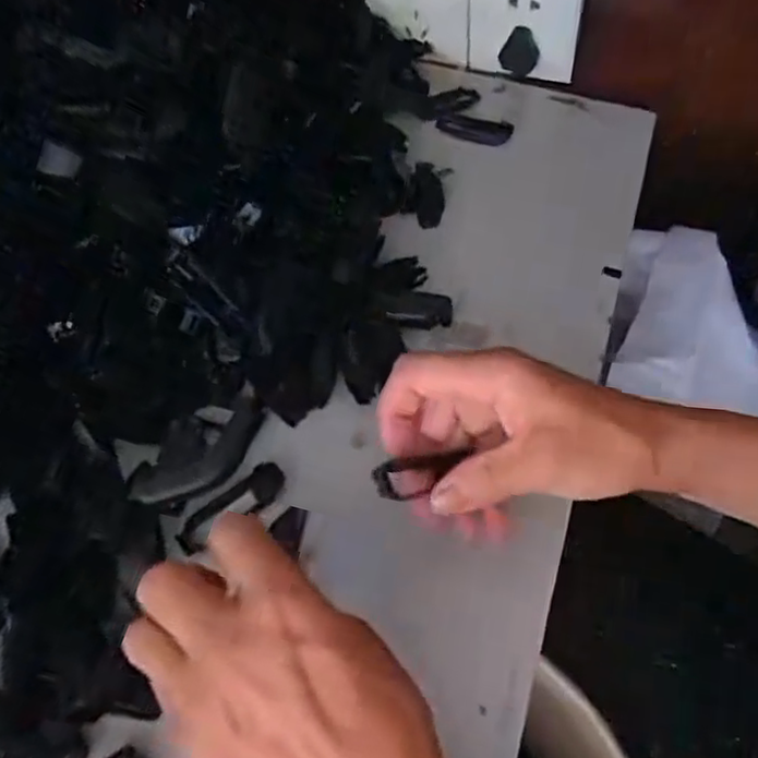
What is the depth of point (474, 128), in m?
0.516
